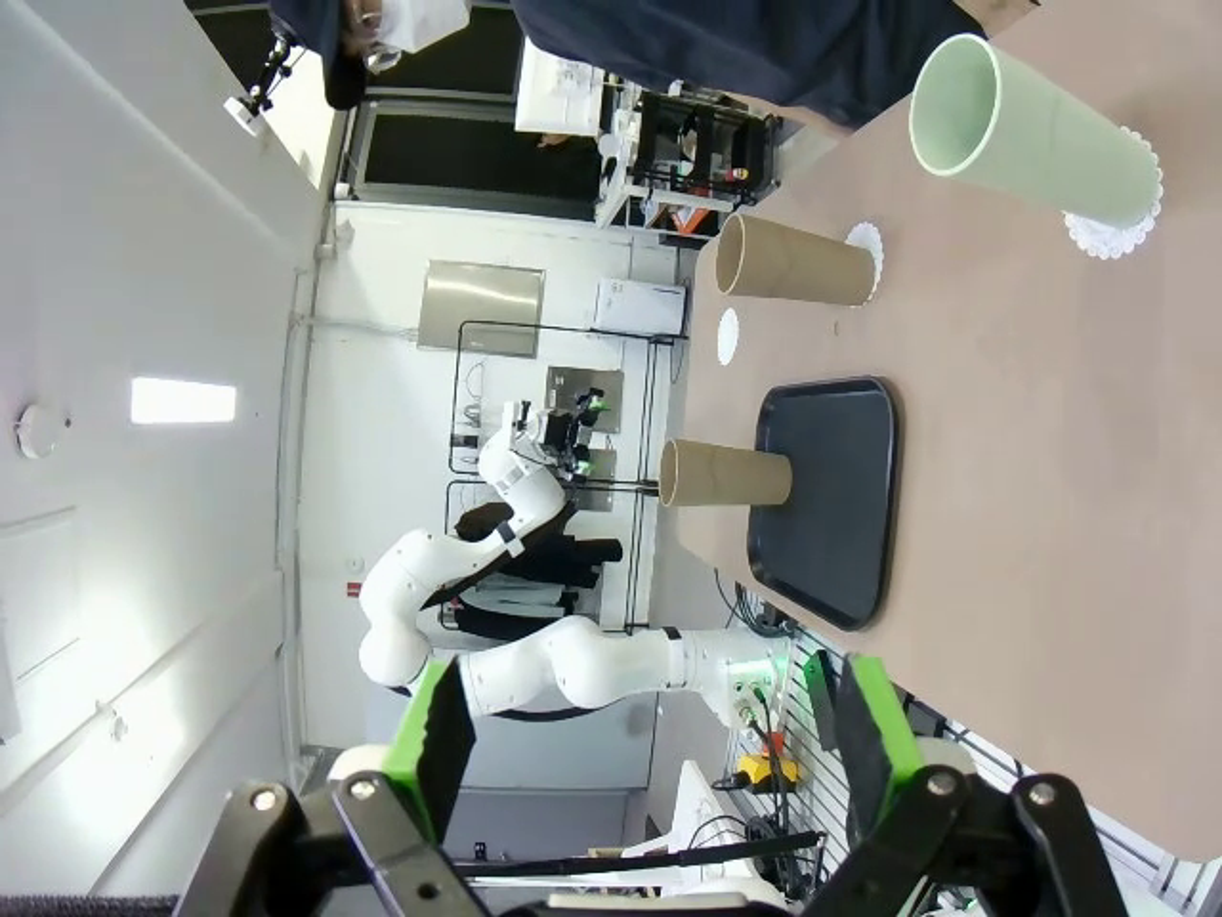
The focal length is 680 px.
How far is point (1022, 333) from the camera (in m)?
0.459
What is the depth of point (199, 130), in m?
2.373
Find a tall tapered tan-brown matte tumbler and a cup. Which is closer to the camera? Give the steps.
Tall tapered tan-brown matte tumbler: pixel (701, 476), depth ≈ 81.9 cm
Cup: pixel (766, 258), depth ≈ 63.5 cm
Comparison: 63.5 < 81.9
Closer: cup
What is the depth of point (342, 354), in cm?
449.8
